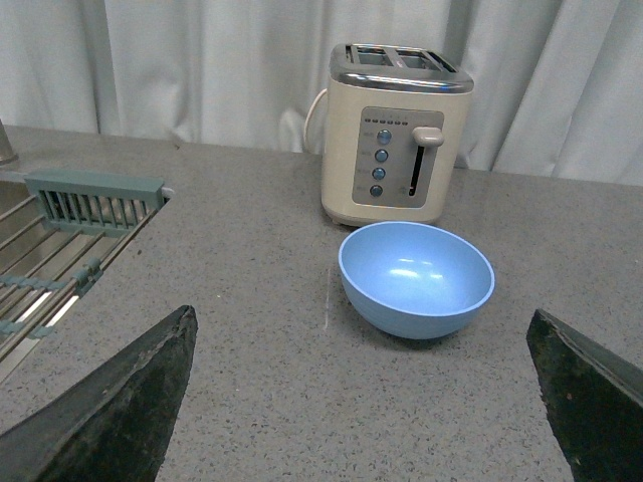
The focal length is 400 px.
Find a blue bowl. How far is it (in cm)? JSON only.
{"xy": [418, 281], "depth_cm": 41.2}
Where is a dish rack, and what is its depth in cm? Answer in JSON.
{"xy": [76, 218], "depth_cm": 61.2}
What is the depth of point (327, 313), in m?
0.377
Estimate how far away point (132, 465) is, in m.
0.073
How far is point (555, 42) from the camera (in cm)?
56.2
